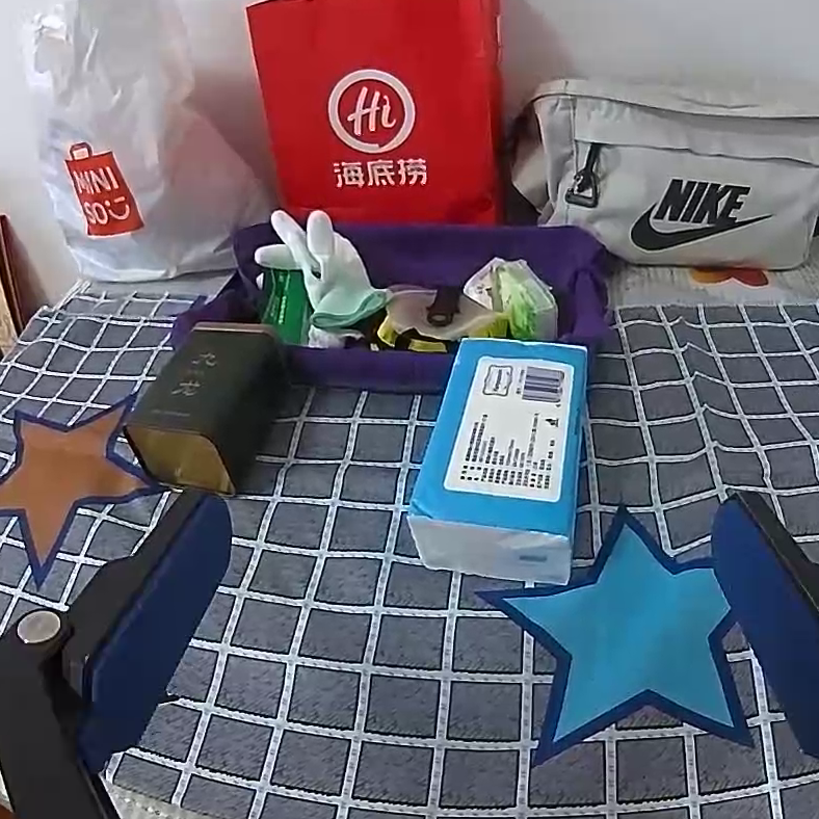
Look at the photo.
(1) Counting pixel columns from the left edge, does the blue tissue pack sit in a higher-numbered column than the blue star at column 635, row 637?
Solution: No
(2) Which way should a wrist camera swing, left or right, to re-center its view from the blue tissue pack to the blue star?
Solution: Right
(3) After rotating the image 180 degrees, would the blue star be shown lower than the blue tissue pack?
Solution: No
